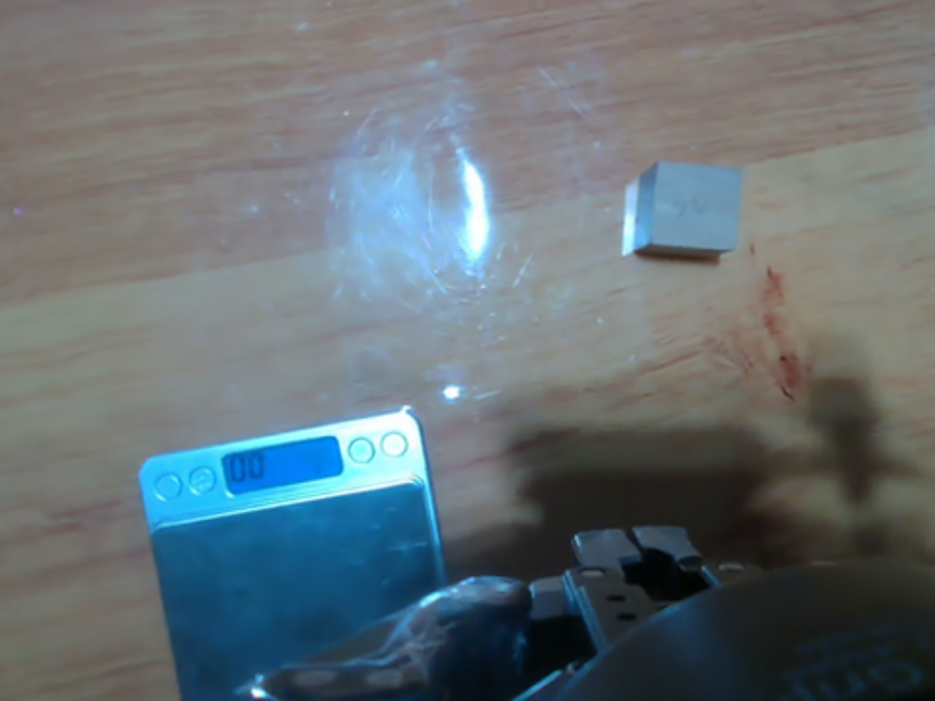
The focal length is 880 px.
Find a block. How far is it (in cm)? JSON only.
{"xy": [684, 197], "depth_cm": 30.9}
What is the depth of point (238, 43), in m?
0.335
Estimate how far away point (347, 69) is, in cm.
33.6
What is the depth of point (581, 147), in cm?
33.8
